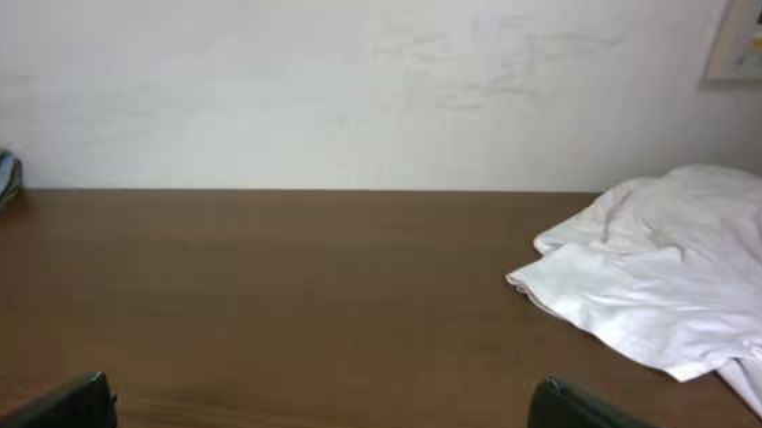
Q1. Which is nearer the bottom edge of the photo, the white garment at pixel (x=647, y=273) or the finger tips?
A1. The finger tips.

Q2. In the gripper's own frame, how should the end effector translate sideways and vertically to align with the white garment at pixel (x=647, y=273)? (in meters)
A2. 0.294 m right, then 0.129 m down.

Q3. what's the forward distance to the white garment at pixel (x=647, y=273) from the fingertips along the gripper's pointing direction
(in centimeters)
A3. Roughly 28.0 cm.

